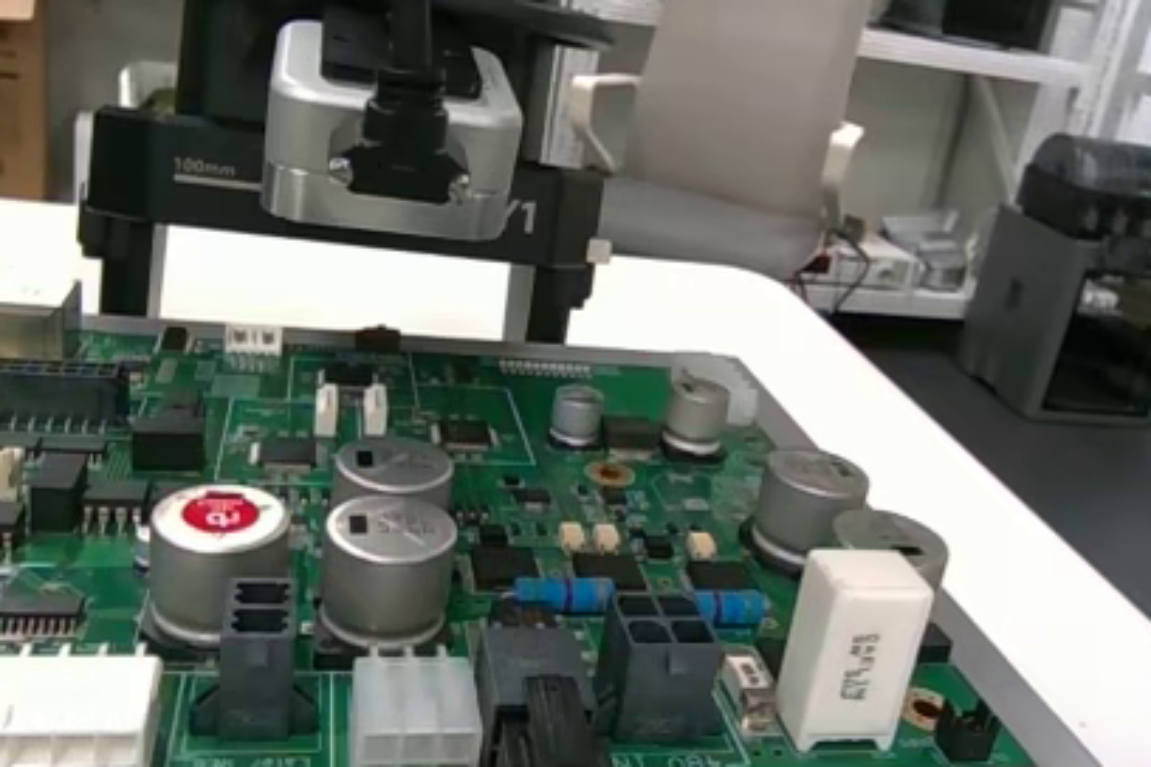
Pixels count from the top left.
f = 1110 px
- Please tell me the depth of the white block as seen from the camera. In centimeters, please. Leave out the unit.
= 14.1
- How long is the white block at its longest point, in centimeters? Leave out the unit.
= 2.6
- Grasp planning: width of the white block, in centimeters? Leave out the unit.
= 1.6
